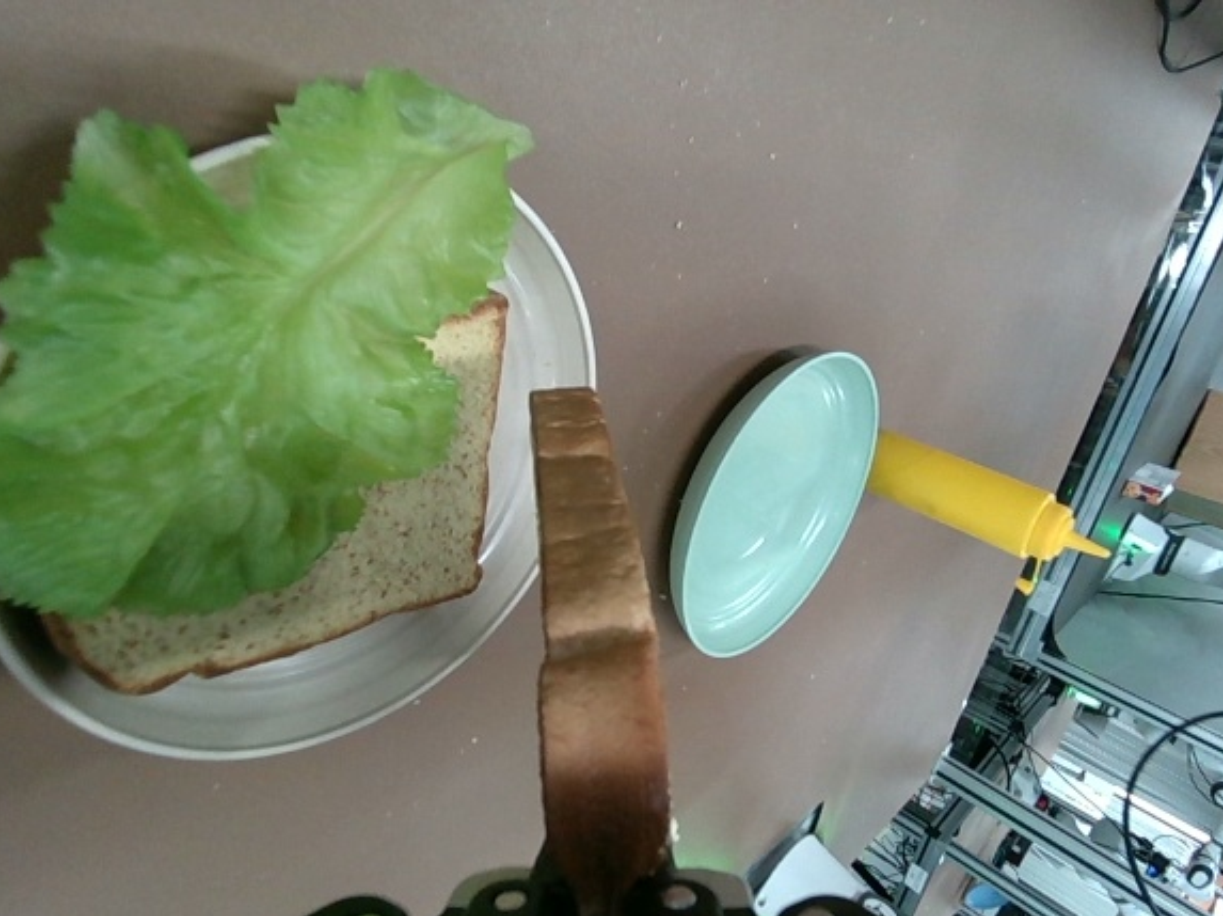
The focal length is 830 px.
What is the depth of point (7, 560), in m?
0.175
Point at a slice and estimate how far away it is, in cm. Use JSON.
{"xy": [408, 556], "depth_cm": 28.9}
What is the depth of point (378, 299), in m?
0.215
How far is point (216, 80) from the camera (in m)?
0.209
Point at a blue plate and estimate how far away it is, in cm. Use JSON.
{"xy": [777, 481], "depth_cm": 52.9}
